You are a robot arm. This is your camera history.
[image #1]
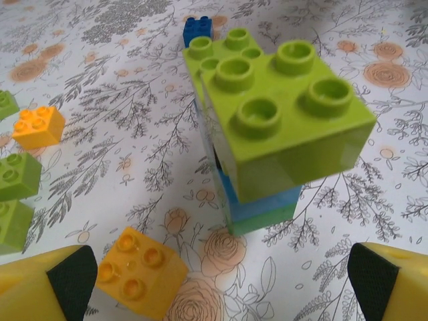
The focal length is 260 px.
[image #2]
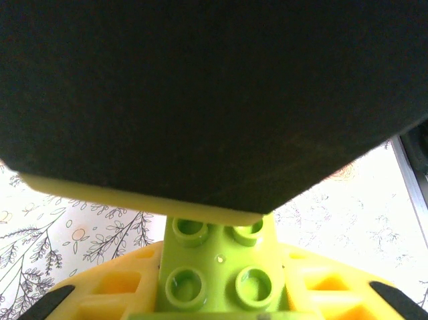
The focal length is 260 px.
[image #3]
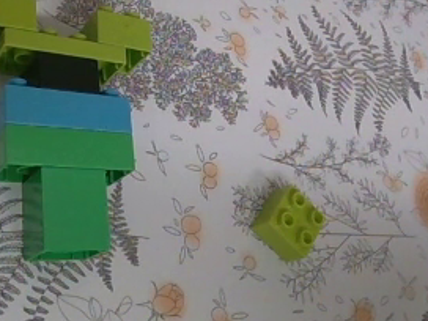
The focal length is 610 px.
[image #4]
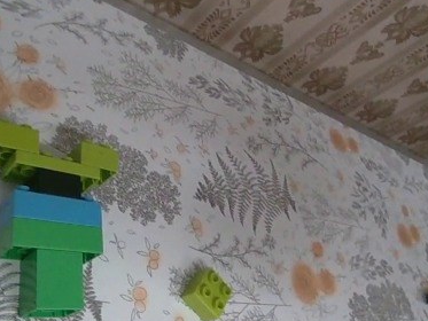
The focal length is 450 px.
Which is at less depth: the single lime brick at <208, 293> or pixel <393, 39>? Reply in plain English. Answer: In the comparison between the single lime brick at <208, 293> and pixel <393, 39>, the closer to the camera is the single lime brick at <208, 293>.
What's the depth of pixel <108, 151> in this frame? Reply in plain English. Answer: The camera is separated from pixel <108, 151> by 346mm.
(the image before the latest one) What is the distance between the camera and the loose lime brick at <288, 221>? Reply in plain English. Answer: Looking through the camera, the loose lime brick at <288, 221> is about 359mm away.
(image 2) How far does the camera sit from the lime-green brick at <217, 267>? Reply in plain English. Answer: From the lens, the lime-green brick at <217, 267> is about 70mm away.
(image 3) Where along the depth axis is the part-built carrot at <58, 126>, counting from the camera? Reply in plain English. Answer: Relative to the camera, the part-built carrot at <58, 126> sits at a depth of 282mm.
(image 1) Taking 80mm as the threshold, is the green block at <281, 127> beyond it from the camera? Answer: No.
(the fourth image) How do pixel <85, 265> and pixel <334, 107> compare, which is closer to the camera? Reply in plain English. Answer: Of pixel <85, 265> and pixel <334, 107>, nearest the camera position is pixel <85, 265>.
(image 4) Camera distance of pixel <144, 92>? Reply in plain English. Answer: The z-distance from the camera to pixel <144, 92> is 451mm.
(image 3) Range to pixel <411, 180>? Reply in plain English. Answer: Pixel <411, 180> appears at a camera distance of 460mm.
